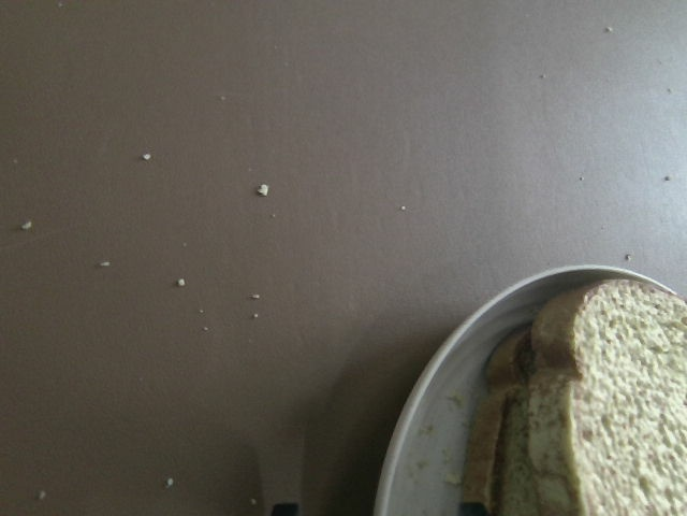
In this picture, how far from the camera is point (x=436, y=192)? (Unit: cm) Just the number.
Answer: 20.9
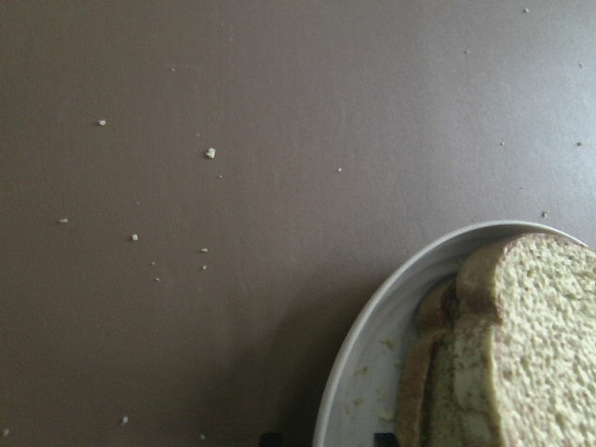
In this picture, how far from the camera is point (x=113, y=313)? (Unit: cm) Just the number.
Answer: 15.0
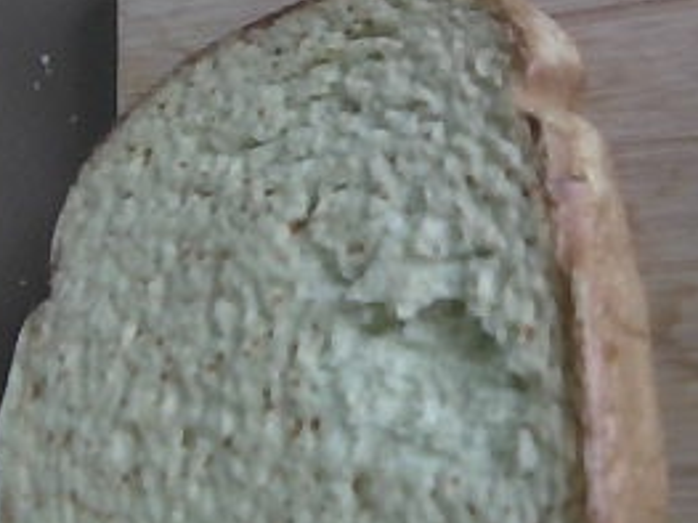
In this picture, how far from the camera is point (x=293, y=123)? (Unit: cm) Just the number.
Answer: 19.0
